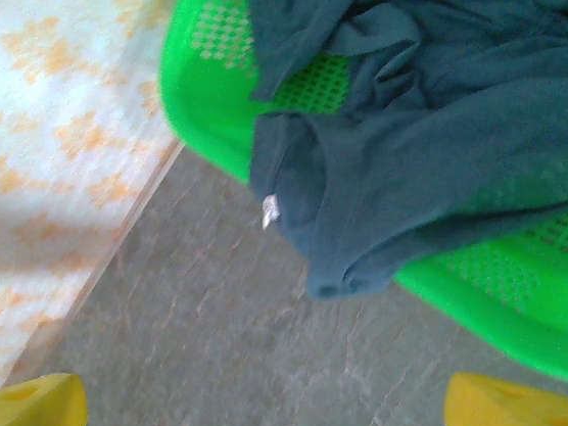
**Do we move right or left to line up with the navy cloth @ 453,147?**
right

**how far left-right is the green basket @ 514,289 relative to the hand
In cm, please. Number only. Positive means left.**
-13.1

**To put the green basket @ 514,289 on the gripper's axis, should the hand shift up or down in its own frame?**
down

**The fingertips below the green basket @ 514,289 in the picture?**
yes

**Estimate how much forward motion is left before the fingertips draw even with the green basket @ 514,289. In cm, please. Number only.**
10.6

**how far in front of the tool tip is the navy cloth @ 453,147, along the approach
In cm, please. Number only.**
16.6

